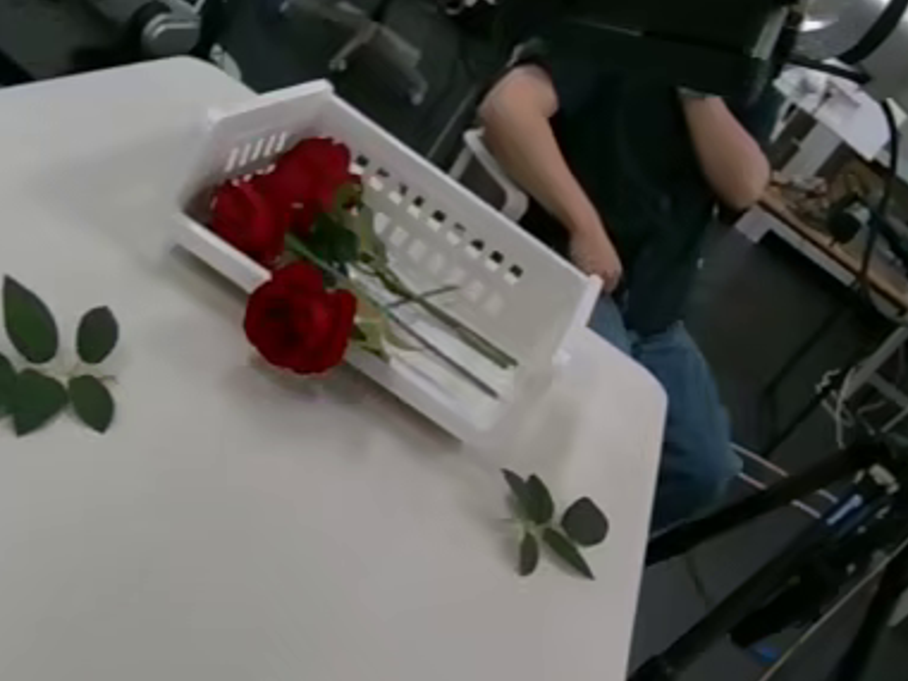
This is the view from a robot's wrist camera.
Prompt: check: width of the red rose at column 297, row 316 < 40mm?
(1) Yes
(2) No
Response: 2

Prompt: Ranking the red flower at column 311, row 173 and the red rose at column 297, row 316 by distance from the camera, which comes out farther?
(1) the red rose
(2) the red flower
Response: 2

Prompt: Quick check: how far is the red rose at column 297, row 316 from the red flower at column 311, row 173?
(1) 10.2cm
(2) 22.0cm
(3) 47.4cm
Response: 2

